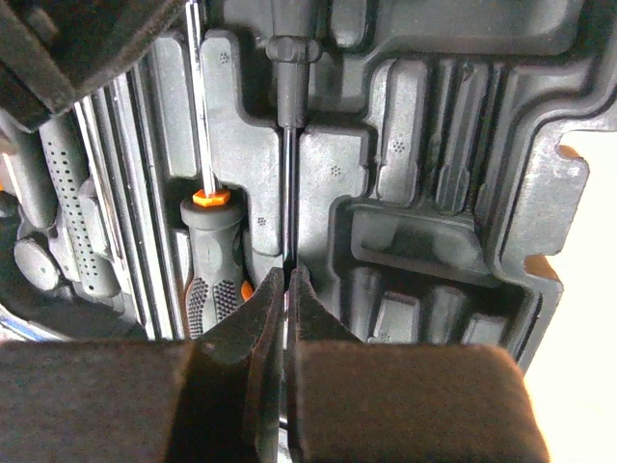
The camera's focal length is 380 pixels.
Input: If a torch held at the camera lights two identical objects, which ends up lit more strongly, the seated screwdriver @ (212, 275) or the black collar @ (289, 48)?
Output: the black collar
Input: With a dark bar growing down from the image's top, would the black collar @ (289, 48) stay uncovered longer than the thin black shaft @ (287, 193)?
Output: no
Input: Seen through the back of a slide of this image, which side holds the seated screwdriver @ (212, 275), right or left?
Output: right
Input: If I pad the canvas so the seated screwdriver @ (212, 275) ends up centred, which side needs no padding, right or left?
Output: right
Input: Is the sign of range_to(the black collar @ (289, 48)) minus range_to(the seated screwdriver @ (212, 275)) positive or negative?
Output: negative
